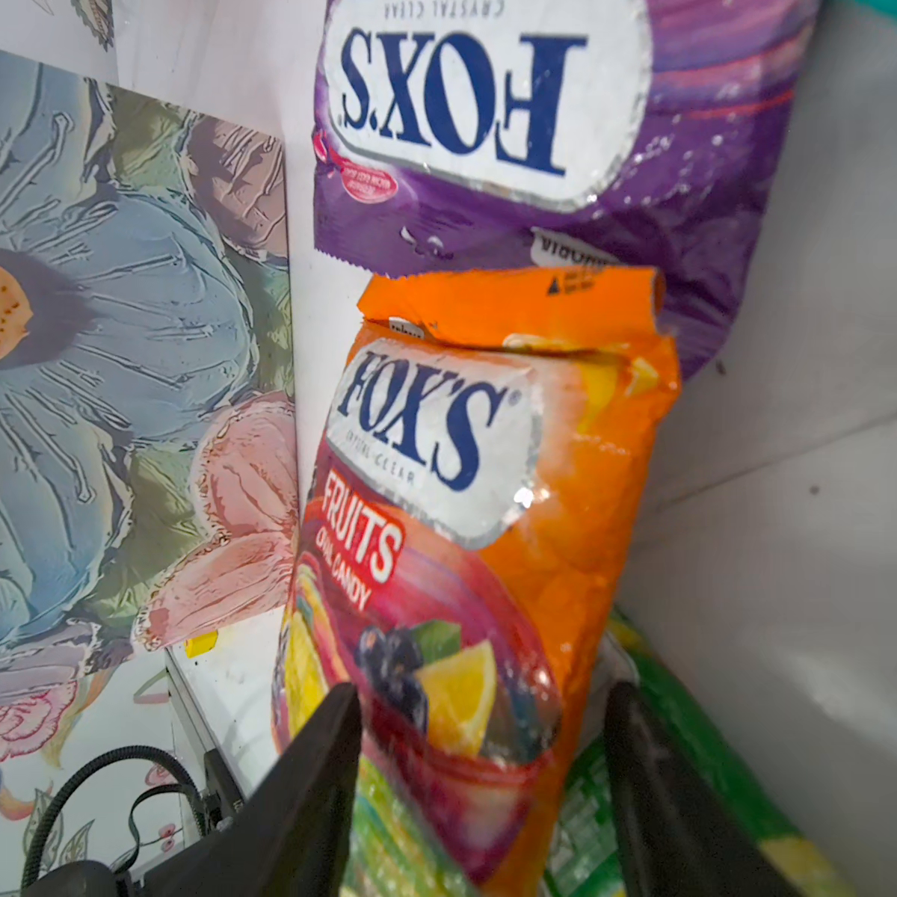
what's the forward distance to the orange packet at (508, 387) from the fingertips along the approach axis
18 mm
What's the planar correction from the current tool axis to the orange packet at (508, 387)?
right: 6 mm, up: 54 mm
